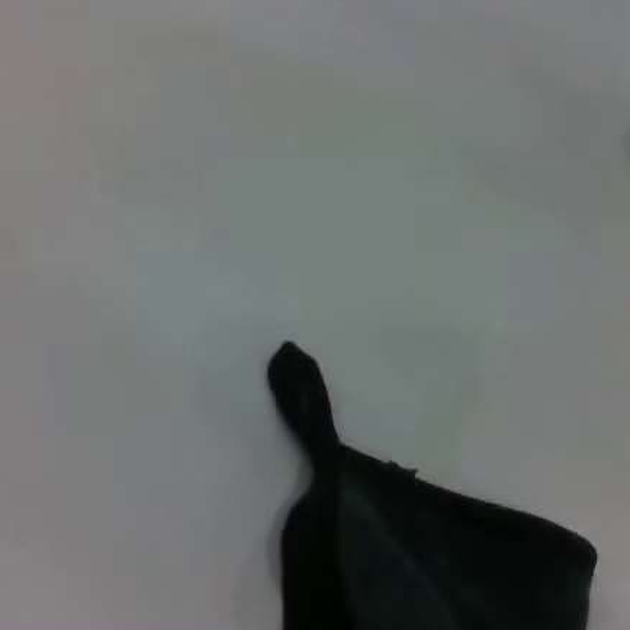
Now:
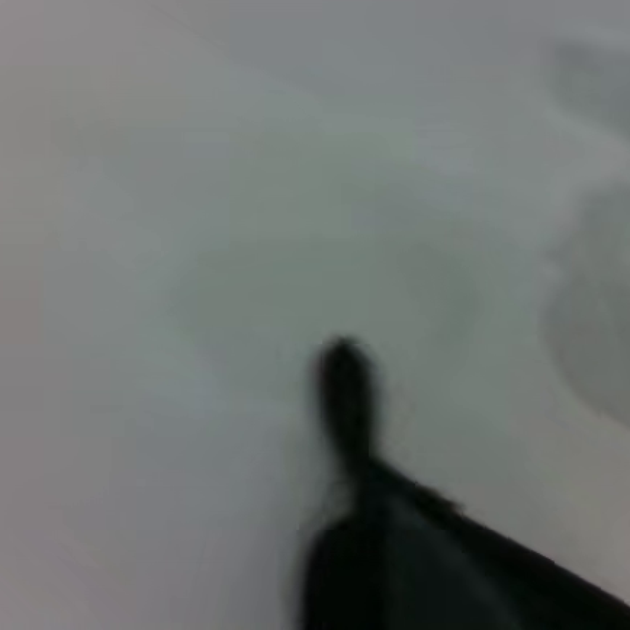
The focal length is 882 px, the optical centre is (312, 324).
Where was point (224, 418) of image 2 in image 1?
[408, 150]
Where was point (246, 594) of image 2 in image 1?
[422, 229]
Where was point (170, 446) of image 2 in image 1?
[376, 157]
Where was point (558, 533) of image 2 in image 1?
[613, 238]
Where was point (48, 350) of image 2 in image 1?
[301, 99]
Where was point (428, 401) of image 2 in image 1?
[536, 164]
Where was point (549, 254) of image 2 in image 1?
[621, 105]
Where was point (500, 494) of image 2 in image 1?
[578, 214]
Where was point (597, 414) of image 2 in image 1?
out of view
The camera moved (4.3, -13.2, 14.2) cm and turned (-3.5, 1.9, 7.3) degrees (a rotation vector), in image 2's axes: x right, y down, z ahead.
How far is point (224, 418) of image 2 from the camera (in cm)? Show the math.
In image 1: (408, 150)
Lens distortion: small
Corrected for the turn = (408, 150) rotated by (3.5, -1.9, -7.3) degrees = (353, 85)
Disparity in y = 85 − 418 = -333 px
Pixels from centre = 85 − 324 = -239 px
Depth = (focal length × move down − pixels from centre × move ahead) / disparity = (882 × (-13.2) − (-239) × 14.2) / (-333) = (-11642.4 − (-3393.8)) / (-333) = -8248.6 / (-333) = 24.8 cm
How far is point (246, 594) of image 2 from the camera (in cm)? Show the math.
In image 1: (422, 229)
Lens distortion: small
Corrected for the turn = (422, 229) rotated by (3.5, -1.9, -7.3) degrees = (377, 163)
Disparity in y = 163 − 594 = -431 px
Pixels from centre = 163 − 324 = -161 px
Depth = (focal length × move down − pixels from centre × move ahead) / disparity = (882 × (-13.2) − (-161) × 14.2) / (-431) = (-11642.4 − (-2286.2)) / (-431) = -9356.2 / (-431) = 21.7 cm
